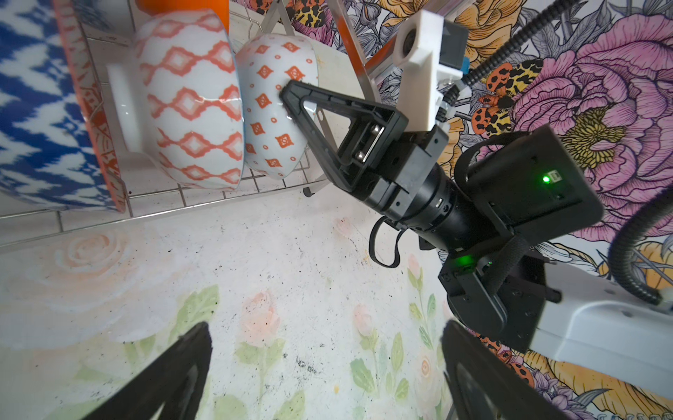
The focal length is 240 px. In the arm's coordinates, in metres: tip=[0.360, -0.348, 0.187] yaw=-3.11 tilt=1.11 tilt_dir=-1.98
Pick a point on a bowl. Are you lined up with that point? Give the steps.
Bowl: at (277, 58)
Going straight down, the gripper lands at: (200, 337)
Gap right in the image ≈ -0.027 m (measured parallel to the ground, though from here the point appears right of the landing spot)
Gap up in the image ≈ 0.161 m
Image right, in the arm's axes = (cos(yaw), sin(yaw)) = (cos(-3.11), sin(-3.11)) = (-1.000, -0.032)
Image up, in the arm's axes = (-sin(yaw), cos(yaw)) = (0.032, -1.000)
Move = gap right * image right + gap up * image up = -0.027 * (-1.000, -0.032) + 0.161 * (0.032, -1.000) = (0.032, -0.160) m
Target = tip + move = (0.360, -0.348) + (0.032, -0.160) = (0.392, -0.508) m
Length of the move = sqrt(0.032^2 + (-0.160)^2) = 0.163 m
Lined up (within 0.02 m)? 0.163 >= 0.02, so no
